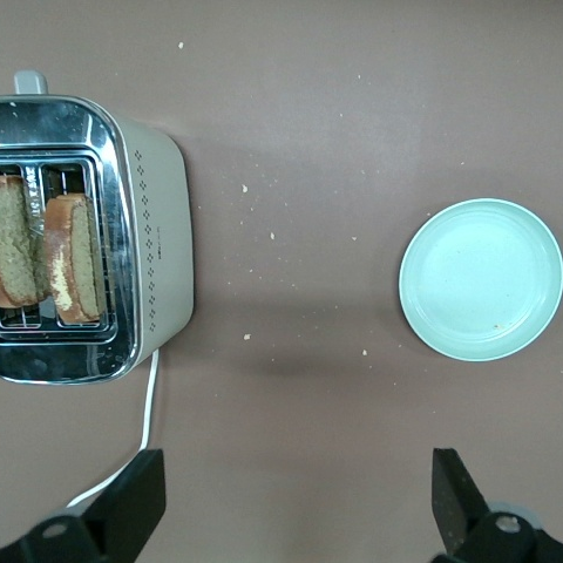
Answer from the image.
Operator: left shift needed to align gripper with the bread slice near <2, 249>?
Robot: yes
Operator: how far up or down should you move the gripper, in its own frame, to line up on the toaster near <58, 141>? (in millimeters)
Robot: Move the gripper 161 millimeters up.
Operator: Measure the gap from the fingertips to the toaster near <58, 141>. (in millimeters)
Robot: The gap is 340 millimeters.
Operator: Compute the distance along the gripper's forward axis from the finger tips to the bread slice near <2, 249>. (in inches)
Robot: Around 7.4 inches to go.
